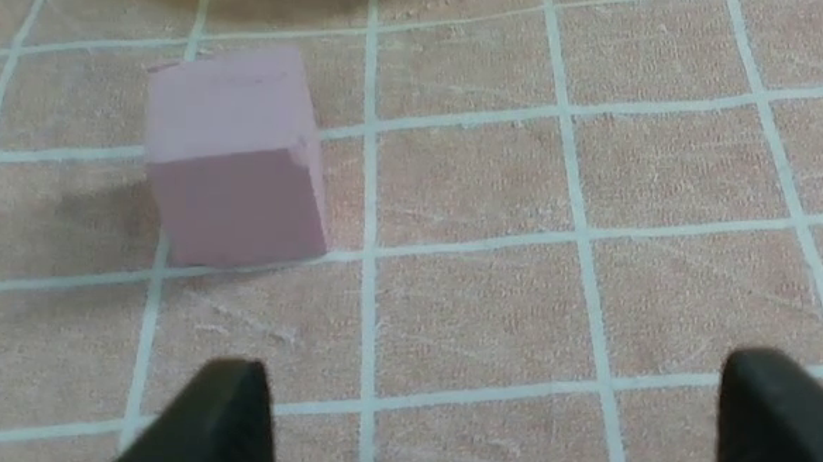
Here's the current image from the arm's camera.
(1) How much is the width of the pink cube at pixel (233, 157)?
Options: 0.069 meters | 0.036 meters
Solution: 0.036 meters
(2) Tell me the distance from the camera to the pink cube at pixel (233, 157).
Options: 0.155 meters | 0.269 meters | 0.089 meters | 0.052 meters
Solution: 0.269 meters
